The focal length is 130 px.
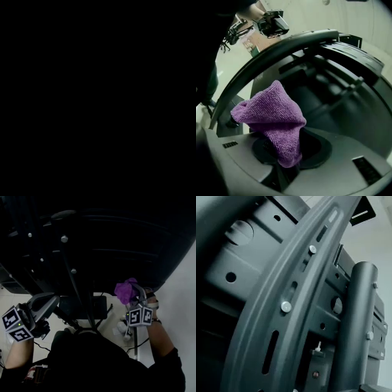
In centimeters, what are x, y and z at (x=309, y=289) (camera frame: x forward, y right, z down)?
(17.1, 1.9, -0.6)

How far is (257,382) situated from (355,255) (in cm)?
153.3

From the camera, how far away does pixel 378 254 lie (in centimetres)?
106.7

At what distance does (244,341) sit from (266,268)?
0.079 metres

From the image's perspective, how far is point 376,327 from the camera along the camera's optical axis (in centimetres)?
28.1

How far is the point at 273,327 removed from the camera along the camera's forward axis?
0.457ft

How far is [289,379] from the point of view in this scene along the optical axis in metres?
0.126

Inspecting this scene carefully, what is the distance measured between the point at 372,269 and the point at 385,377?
0.726m

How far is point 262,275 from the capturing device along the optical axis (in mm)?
151

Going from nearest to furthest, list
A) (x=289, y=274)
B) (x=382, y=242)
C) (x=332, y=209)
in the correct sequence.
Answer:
(x=289, y=274) → (x=332, y=209) → (x=382, y=242)

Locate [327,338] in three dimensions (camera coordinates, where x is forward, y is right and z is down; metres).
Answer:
(0.179, 0.046, 0.066)

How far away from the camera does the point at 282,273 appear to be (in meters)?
0.157

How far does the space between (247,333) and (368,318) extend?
6.11 inches

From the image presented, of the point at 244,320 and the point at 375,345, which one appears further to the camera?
the point at 375,345

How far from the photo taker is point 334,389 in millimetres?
125

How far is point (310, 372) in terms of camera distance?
207 mm

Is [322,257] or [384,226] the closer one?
[322,257]

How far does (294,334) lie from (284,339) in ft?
0.042

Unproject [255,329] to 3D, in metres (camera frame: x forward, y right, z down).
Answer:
(0.128, -0.039, 0.032)

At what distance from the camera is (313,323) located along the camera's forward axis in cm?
17.1

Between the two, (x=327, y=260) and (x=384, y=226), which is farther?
(x=384, y=226)

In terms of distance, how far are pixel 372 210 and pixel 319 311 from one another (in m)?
0.453

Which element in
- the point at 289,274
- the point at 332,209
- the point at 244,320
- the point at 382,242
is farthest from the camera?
the point at 382,242
